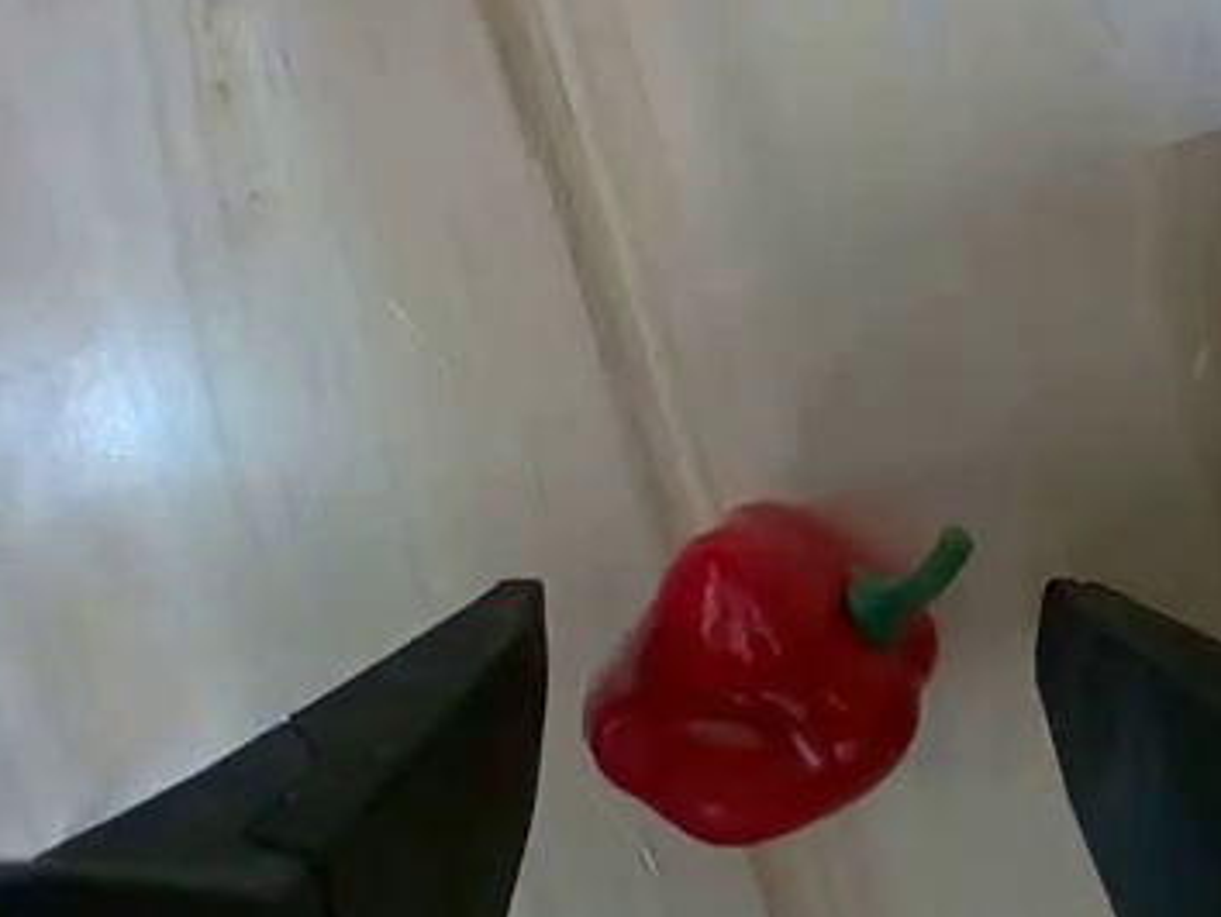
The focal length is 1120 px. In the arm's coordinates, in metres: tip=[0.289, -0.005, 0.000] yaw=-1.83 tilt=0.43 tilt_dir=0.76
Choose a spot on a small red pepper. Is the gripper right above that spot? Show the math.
Small red pepper: pixel (750, 701)
Where the gripper would land: (799, 625)
Gap right in the picture ≈ -0.001 m
Gap up in the picture ≈ -0.003 m
Picture right, in the arm's axes = (cos(yaw), sin(yaw)) = (cos(-1.83), sin(-1.83)) = (-0.256, -0.967)
Picture up, in the arm's axes = (-sin(yaw), cos(yaw)) = (0.967, -0.256)
Move = gap right * picture right + gap up * picture up = -0.001 * (-0.256, -0.967) + (-0.003) * (0.967, -0.256) = (-0.003, 0.002) m
Target = tip + move = (0.289, -0.005) + (-0.003, 0.002) = (0.286, -0.003) m
Distance to move = sqrt((-0.003)^2 + 0.002^2) = 0.004 m
Lined up (within 0.02 m)? 0.004 < 0.02, so yes
